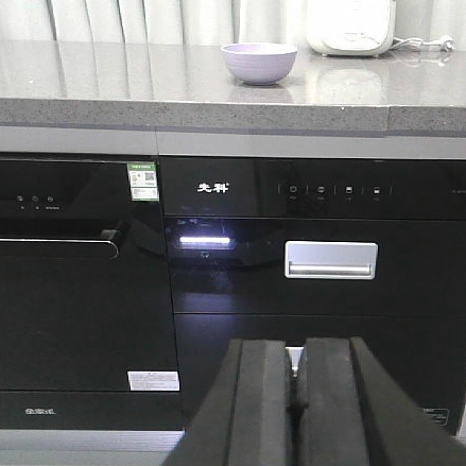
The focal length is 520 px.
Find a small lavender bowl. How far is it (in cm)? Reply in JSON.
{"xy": [256, 63], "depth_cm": 87.0}
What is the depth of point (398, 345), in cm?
102.6
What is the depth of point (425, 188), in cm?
88.1
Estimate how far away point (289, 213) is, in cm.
89.6
